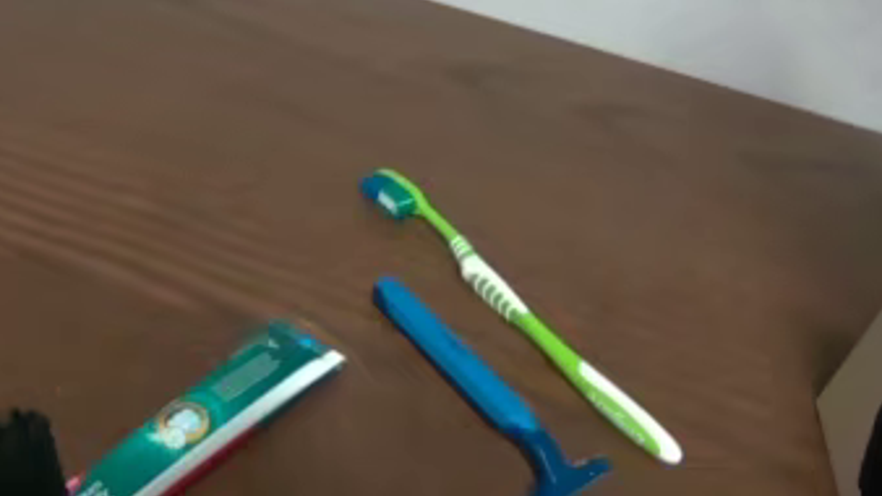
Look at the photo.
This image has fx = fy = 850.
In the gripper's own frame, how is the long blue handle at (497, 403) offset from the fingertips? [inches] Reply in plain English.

The gripper should go 1 inch right, 6 inches down and 6 inches forward.

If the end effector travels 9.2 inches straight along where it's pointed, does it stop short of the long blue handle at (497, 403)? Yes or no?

No

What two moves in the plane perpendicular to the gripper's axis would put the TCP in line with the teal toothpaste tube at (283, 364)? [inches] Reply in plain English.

It's 2 inches left and 5 inches down.

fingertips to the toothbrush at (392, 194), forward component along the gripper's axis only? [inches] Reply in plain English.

About 11 inches along the axis.

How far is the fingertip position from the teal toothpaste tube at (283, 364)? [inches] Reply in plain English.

I estimate 8 inches.

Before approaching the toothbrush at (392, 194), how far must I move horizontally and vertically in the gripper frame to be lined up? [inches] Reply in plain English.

The sideways and vertical offset from the gripper's axis to the toothbrush at (392, 194) is 1 inch left and 5 inches down.

